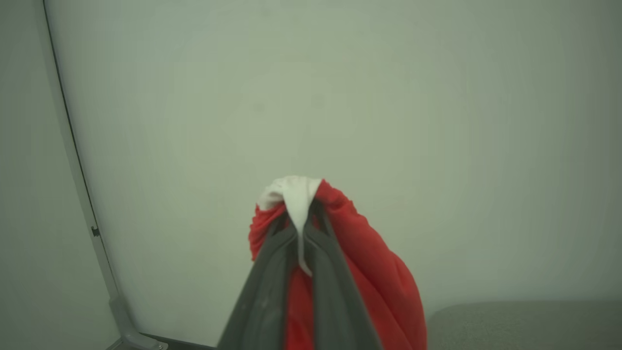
Check: the spot at (x=50, y=186) nearer than 300 millimeters to camera? Yes or no? -> No.
If you stretched a string from the spot at (x=515, y=295) straight to the spot at (x=553, y=14), how long would it be? -> Approximately 504 millimeters.
Distance of the spot at (x=511, y=131) from the lens? -> Approximately 412 millimeters.
Please report the distance between the lens and the spot at (x=459, y=323). -> Approximately 420 millimeters.
Work out how far the spot at (x=515, y=295) is from the camera's viewpoint. -> Approximately 478 millimeters.
Depth reading at the spot at (x=112, y=231)? -> Approximately 821 millimeters.
Compute the depth of the spot at (x=406, y=38) in camera coordinates. -> Approximately 414 millimeters.
Find out if the spot at (x=553, y=14) is farther than 700 millimeters from the camera
Yes or no? -> No.
